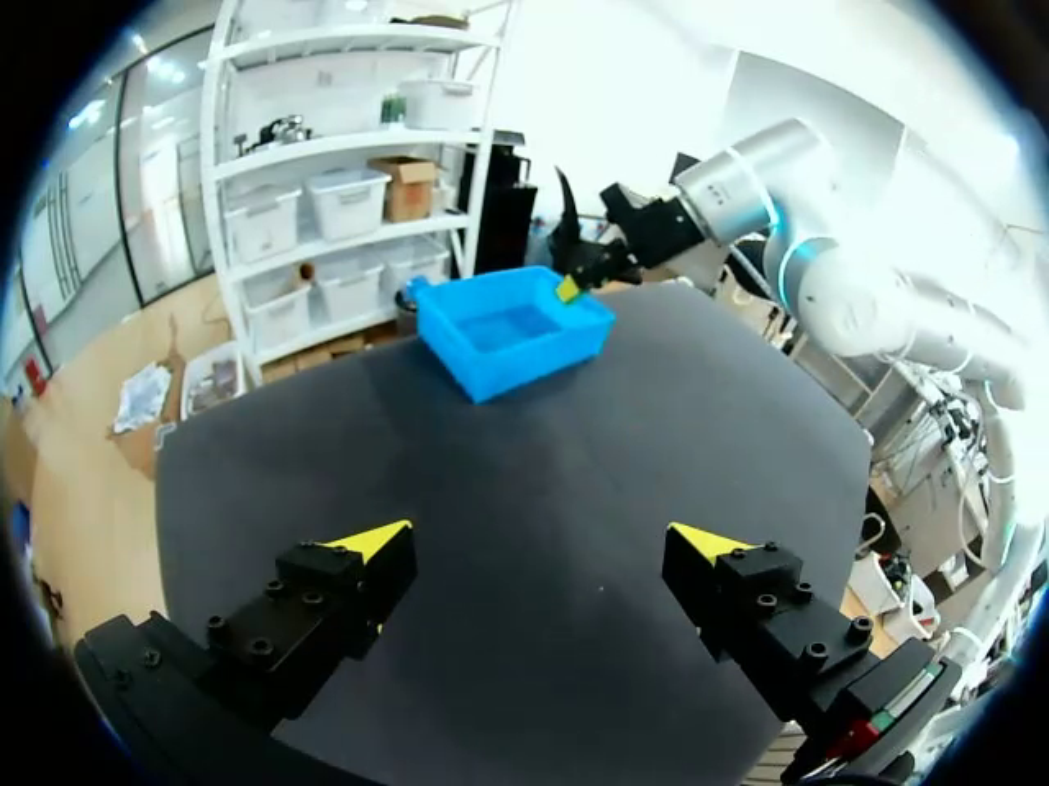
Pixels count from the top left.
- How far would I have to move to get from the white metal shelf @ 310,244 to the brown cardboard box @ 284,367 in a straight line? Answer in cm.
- Approximately 59.4cm
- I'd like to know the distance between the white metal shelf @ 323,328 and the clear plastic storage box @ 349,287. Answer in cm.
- Approximately 21.9cm
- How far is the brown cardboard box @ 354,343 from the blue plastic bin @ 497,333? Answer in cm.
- Approximately 124.8cm
